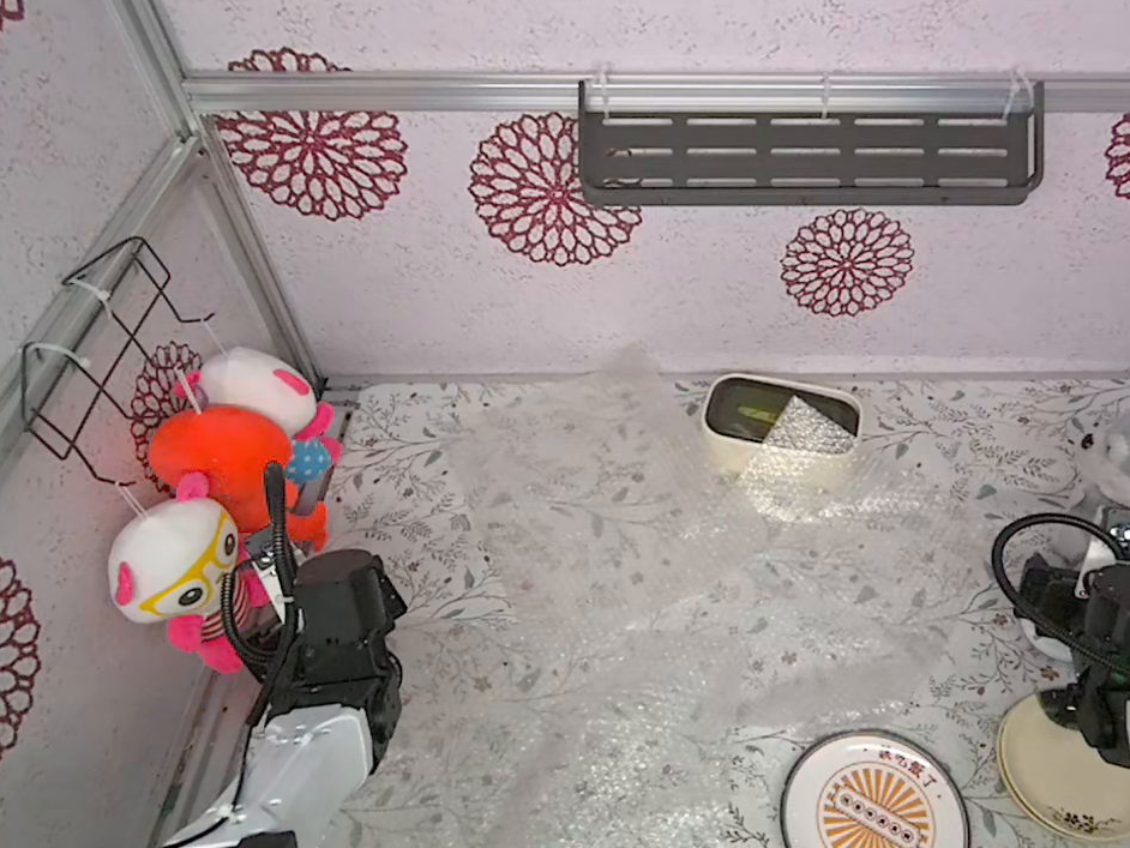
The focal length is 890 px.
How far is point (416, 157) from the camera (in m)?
1.024
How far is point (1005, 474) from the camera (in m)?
1.144
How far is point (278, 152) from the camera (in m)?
1.021
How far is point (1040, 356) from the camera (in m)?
1.264
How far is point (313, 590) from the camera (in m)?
0.671
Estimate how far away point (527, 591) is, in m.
1.025
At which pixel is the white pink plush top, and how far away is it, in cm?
(244, 377), 95.9 cm
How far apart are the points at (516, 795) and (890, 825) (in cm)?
36.3
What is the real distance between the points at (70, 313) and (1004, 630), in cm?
97.0
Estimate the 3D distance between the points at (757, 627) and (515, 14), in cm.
69.0
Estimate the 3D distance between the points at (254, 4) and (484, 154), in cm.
25.9
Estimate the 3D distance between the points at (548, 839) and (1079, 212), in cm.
93.2
